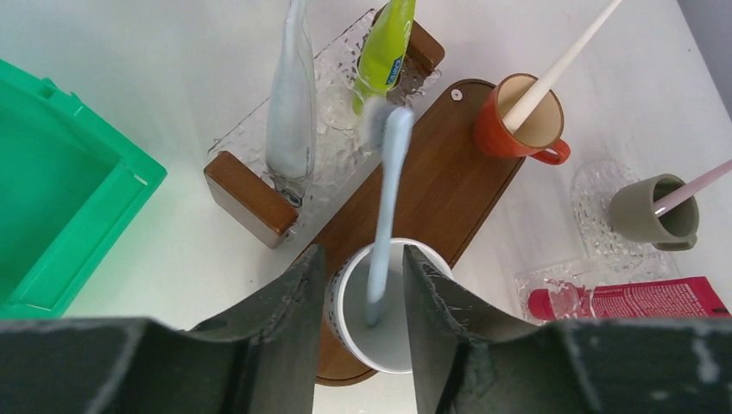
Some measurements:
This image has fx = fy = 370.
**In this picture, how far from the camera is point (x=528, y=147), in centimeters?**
Approximately 28.6 cm

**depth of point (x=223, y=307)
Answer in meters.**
Approximately 0.269 m

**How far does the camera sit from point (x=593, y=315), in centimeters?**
Approximately 27.7 cm

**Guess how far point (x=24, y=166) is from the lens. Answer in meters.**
Approximately 0.250 m

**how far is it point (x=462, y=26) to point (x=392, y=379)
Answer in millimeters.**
Approximately 355 mm

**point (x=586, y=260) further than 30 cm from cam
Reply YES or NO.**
YES

